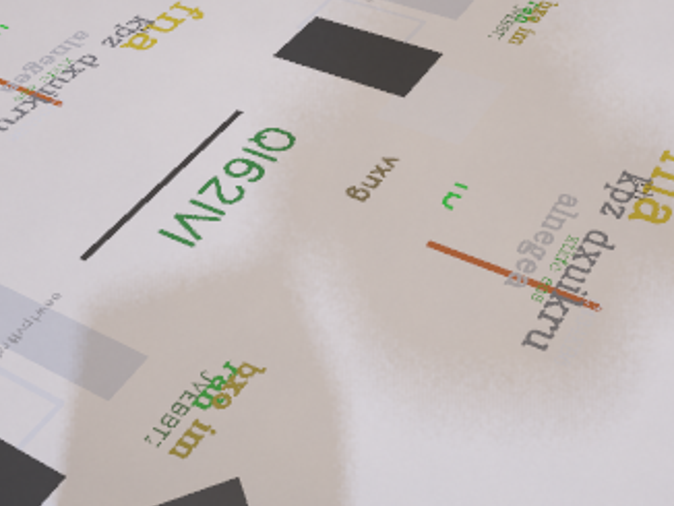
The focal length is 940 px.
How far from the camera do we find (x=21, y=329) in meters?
0.216

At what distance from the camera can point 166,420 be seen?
7.71 inches

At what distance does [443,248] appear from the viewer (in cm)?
22.4

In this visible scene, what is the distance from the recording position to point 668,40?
0.278m

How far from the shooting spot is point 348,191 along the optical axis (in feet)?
0.790
